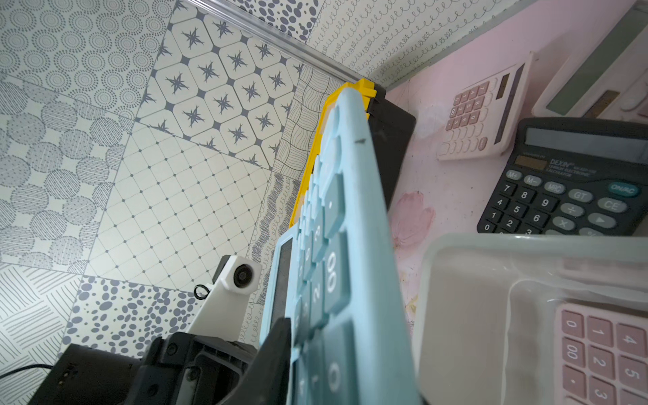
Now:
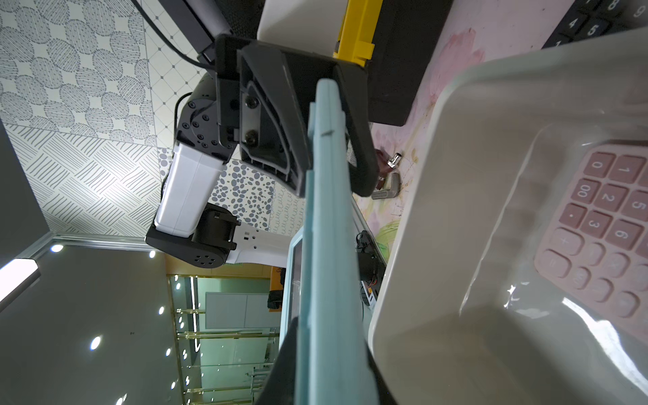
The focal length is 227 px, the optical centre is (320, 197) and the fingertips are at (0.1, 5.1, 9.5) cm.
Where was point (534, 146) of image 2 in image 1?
[510, 301]
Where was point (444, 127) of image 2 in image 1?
[435, 284]
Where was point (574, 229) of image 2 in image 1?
[584, 399]
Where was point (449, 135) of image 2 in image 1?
[440, 291]
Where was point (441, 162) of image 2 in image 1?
[438, 319]
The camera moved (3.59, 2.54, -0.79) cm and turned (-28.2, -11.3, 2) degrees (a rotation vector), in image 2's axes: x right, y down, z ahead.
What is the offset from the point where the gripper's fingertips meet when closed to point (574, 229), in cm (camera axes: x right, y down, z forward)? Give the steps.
Same point in image 1: (584, 399)
Lens distortion: small, but non-square pixels can throw off triangulation
Estimated depth ≈ 19.8 cm
Right of the camera ≈ 22.2 cm
Down from the camera ≈ 2.6 cm
Offset = (right, down, depth) - fingertips = (22.2, 2.6, 19.8) - (0.1, 5.1, 9.5) = (22.1, -2.5, 10.3) cm
Would the fingertips close on that exact spot? no
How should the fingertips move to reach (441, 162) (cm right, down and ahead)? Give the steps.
Same point in image 1: (438, 319)
Lens distortion: small
With the camera's turn undone = (438, 319) rotated by (28.2, 11.3, -2) degrees = (485, 199)
Shift in x = 485 - 441 = 44 px
Pixels from centre = 485 - 320 = 165 px
Depth = (focal length * move right - pixels from centre * move ahead) / shift = (227 * 3.59 - 165 * (-0.79)) / 44 = (814.93 - (-130.35)) / 44 = 945.28 / 44 = 21.5 cm
Right of the camera = (x - centre x) * depth / focal length = (441 - 320) * 21.5 / 227 = 11.5 cm
Down from the camera = (y - centre y) * depth / focal length = (162 - 197) * 21.5 / 227 = -3.3 cm
Offset = (right, down, depth) - fingertips = (11.5, -3.3, 21.5) - (0.1, 5.1, 9.5) = (11.4, -8.4, 12.0) cm
Would the fingertips close on that exact spot? no
